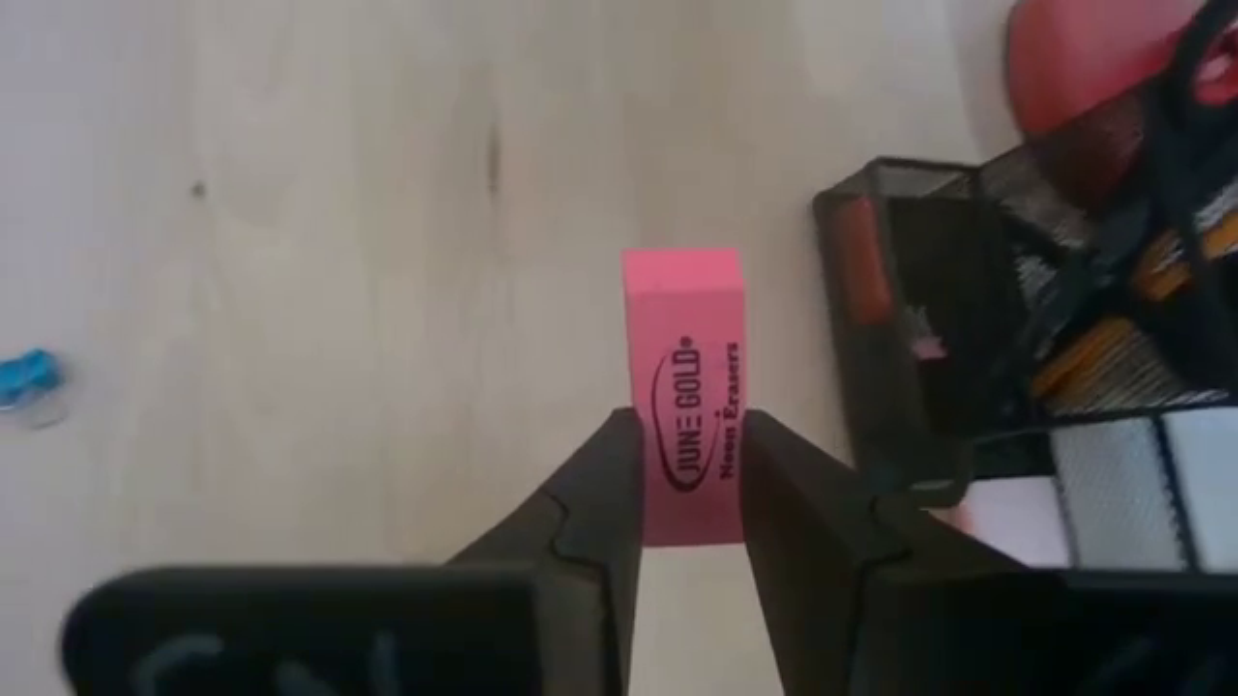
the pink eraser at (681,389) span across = 1.8 centimetres.
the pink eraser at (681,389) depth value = 10.2 centimetres.
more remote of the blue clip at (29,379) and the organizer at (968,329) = The organizer.
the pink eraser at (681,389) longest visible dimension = 5.0 centimetres.
